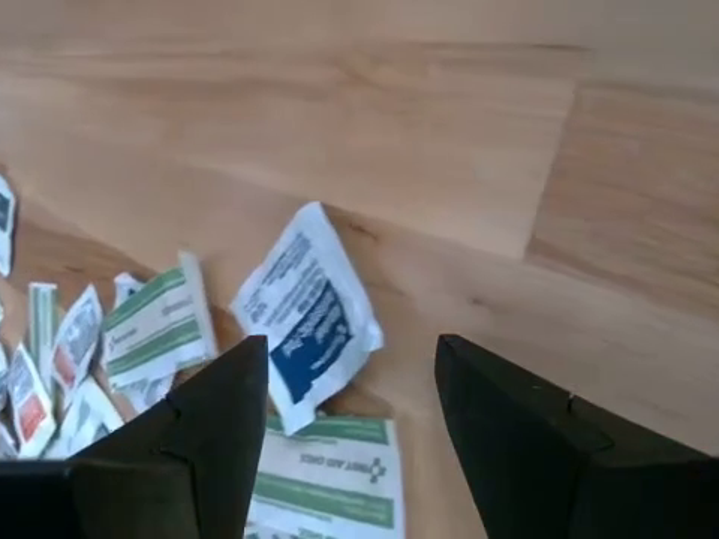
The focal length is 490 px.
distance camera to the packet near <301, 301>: 140 mm.
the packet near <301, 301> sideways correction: Left: 14 mm.
